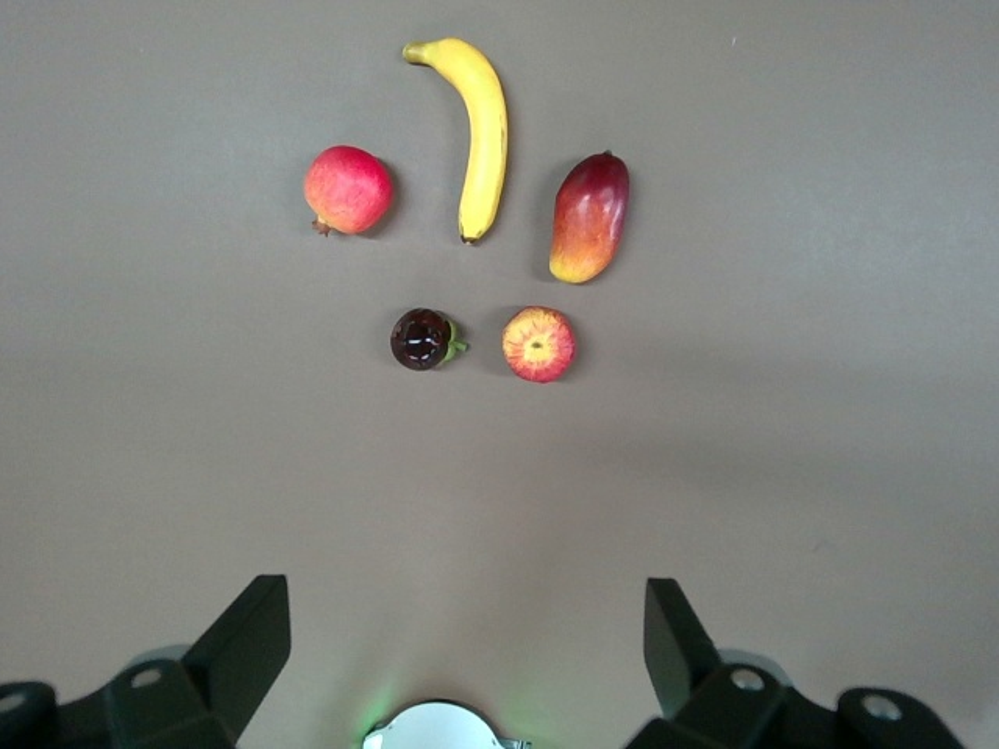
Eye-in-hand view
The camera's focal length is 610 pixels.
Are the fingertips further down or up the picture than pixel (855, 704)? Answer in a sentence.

In the picture, the fingertips appear further up.

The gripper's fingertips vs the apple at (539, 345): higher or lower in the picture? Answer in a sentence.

The gripper's fingertips are lower in the picture.

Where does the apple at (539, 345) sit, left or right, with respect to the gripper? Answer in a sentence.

Measured against the claw, the apple at (539, 345) lies right.

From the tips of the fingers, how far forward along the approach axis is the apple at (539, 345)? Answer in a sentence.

The fingertips would draw even with the apple at (539, 345) after a forward move of 41.3 centimeters.

